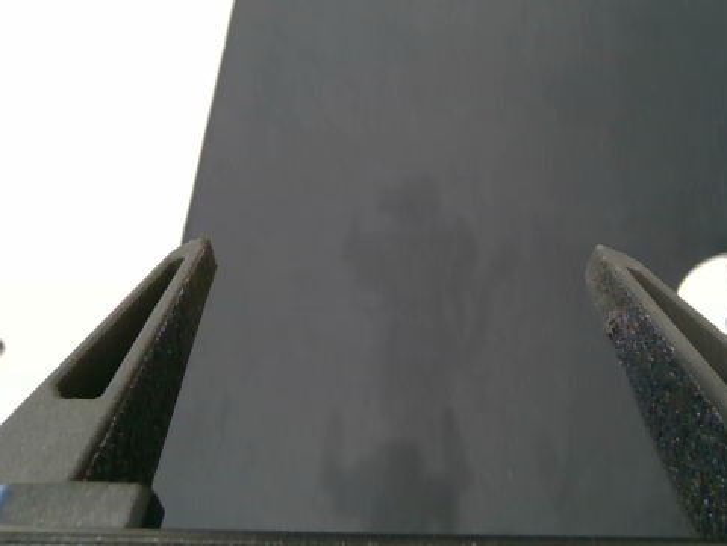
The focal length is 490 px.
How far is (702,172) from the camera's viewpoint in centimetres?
51.8

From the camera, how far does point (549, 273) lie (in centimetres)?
50.0

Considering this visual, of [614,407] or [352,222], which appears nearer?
[614,407]

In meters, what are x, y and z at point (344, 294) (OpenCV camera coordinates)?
(-0.020, 0.023, 0.509)

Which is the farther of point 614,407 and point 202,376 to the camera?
point 202,376

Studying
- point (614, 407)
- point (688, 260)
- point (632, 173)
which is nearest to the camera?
point (614, 407)

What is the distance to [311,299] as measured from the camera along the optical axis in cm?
51.0

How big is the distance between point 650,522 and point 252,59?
0.647 meters

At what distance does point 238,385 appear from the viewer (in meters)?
0.490

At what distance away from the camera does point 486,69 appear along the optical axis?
1.894ft

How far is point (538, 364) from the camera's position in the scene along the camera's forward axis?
474 millimetres

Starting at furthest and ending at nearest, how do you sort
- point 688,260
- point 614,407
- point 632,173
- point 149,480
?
point 632,173
point 688,260
point 614,407
point 149,480

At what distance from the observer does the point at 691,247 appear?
0.495 metres

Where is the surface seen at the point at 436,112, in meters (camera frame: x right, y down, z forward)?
(0.084, -0.184, 0.564)

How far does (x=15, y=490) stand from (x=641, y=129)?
619mm

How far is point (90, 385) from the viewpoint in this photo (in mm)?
82

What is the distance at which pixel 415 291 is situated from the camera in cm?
50.5

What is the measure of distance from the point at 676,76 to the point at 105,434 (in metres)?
0.669

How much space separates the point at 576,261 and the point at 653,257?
7.7 cm

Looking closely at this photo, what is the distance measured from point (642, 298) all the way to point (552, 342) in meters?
0.402

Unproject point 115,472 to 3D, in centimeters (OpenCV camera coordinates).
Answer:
(-3.8, 3.0, 7.4)

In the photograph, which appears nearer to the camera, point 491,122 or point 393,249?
point 393,249

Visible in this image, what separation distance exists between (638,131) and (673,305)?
522 mm
